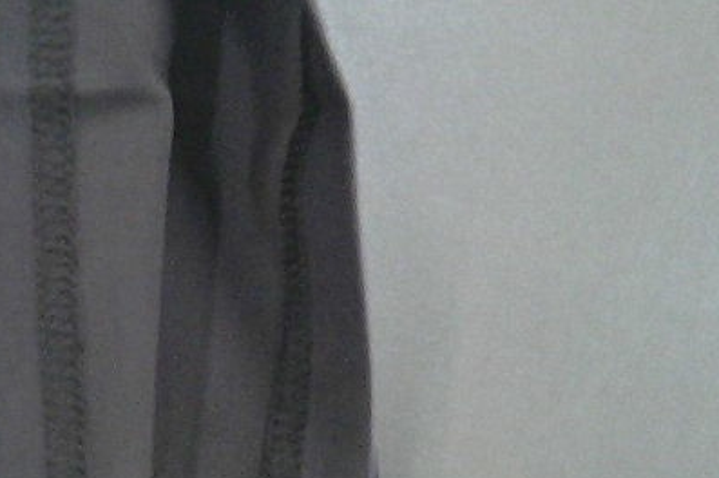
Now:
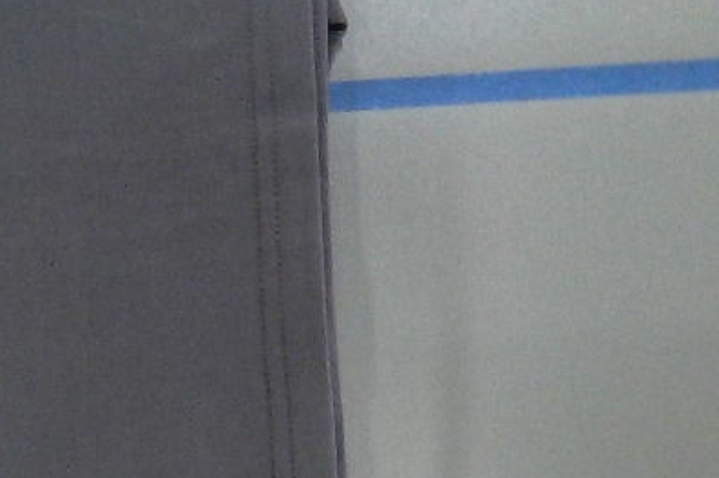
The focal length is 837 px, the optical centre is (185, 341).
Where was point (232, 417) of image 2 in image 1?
out of view
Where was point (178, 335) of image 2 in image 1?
out of view
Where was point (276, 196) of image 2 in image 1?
out of view
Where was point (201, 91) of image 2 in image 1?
out of view
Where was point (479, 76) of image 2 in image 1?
out of view
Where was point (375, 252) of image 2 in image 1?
out of view
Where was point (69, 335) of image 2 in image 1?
out of view
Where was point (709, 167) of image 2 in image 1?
out of view
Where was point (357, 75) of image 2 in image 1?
out of view
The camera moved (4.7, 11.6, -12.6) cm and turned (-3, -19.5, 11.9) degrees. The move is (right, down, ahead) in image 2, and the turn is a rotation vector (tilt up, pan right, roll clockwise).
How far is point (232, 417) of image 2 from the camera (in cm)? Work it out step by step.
Same point in image 1: out of view, so can't triangulate
Estimated depth ≈ 27.2 cm
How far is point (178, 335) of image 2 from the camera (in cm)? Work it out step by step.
Same point in image 1: out of view, so can't triangulate
Estimated depth ≈ 27.3 cm
